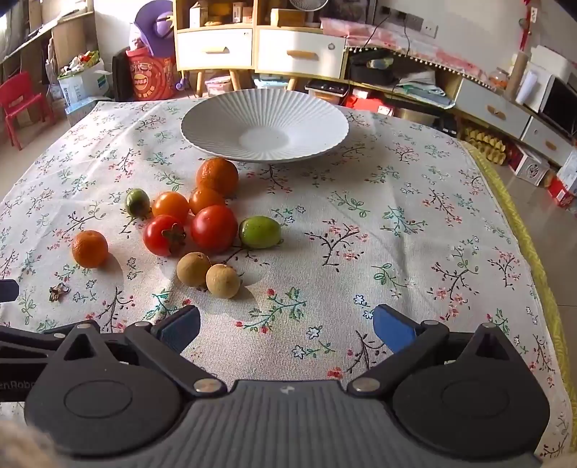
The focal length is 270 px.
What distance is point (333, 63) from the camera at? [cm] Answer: Looking through the camera, point (333, 63) is about 92.3 centimetres away.
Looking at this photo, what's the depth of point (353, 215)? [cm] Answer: From the lens, point (353, 215) is about 25.4 centimetres away.
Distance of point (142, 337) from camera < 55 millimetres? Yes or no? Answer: No.
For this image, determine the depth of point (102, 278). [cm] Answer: The distance from the camera to point (102, 278) is 19.6 centimetres.
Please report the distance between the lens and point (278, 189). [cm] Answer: Point (278, 189) appears at a camera distance of 26.9 centimetres.
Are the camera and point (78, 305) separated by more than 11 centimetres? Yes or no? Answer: Yes.
